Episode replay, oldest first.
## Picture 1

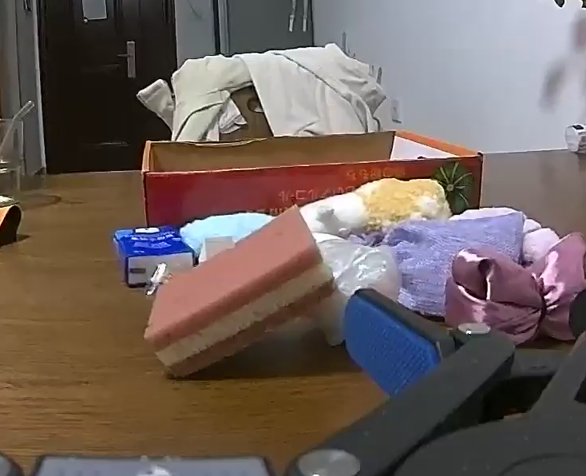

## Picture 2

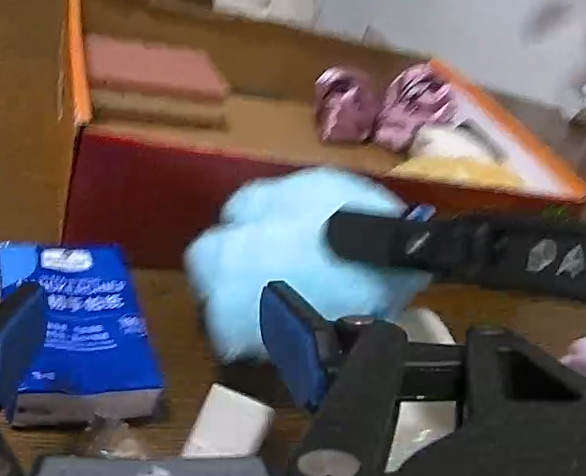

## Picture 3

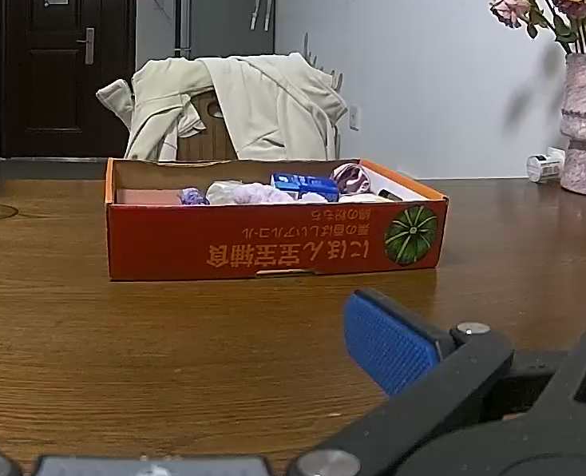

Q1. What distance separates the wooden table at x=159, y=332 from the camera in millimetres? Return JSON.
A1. {"result_mm": 424}

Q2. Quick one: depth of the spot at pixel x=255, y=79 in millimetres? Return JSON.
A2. {"result_mm": 1425}

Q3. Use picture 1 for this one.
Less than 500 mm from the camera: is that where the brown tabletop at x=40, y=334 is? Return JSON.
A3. {"result": true}

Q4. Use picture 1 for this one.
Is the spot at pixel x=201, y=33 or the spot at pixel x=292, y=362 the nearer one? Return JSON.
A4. {"result": "spot at pixel x=292, y=362"}

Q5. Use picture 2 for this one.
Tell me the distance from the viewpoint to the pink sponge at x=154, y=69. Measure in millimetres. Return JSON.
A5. {"result_mm": 378}

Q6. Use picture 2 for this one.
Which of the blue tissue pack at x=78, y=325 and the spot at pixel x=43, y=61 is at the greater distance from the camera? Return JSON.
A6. {"result": "spot at pixel x=43, y=61"}

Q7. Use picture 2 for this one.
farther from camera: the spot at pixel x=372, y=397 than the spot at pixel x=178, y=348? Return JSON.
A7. {"result": false}

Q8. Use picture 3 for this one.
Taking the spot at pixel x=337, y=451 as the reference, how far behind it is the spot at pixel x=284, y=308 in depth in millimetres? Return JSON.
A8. {"result_mm": 414}

